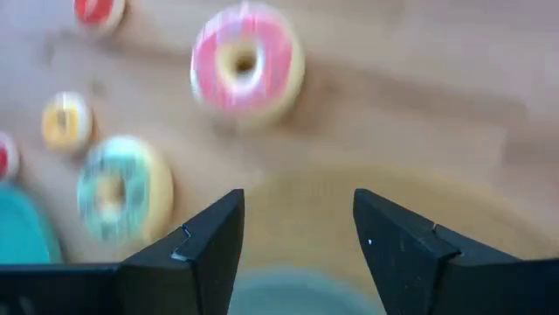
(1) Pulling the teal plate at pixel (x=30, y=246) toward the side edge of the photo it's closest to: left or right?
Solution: left
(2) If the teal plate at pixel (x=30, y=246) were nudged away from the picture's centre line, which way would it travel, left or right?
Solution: left
